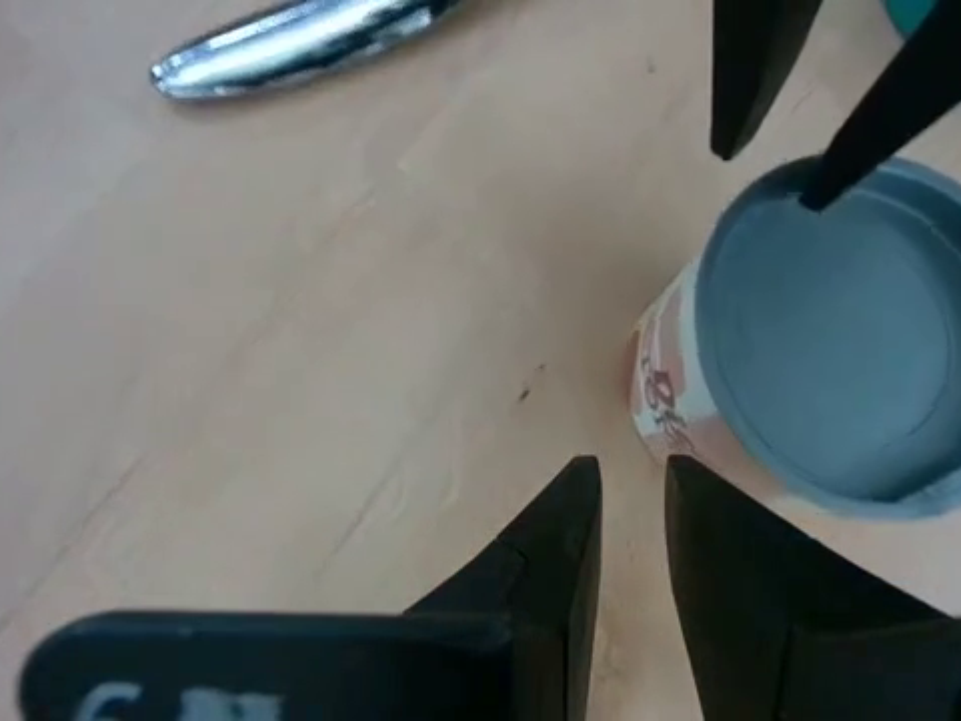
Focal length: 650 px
To line the gripper up with the shiny utensil handle at 303,41, it needs to move 7.5 centimeters to the left.
The range from the camera to the shiny utensil handle at 303,41 is 15.6 centimeters.
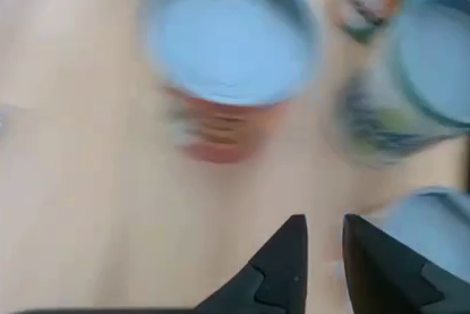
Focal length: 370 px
To line the gripper up with the red-labelled can at 231,39, it needs to move 3.3 centimeters to the left.
The range from the camera to the red-labelled can at 231,39 is 14.0 centimeters.
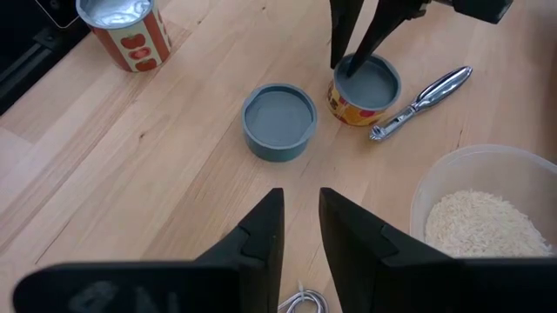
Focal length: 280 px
To line the gripper up with the yellow-labelled can at 365,87, it needs to move 7.2 centimeters to the right.
The range from the camera to the yellow-labelled can at 365,87 is 26.3 centimeters.
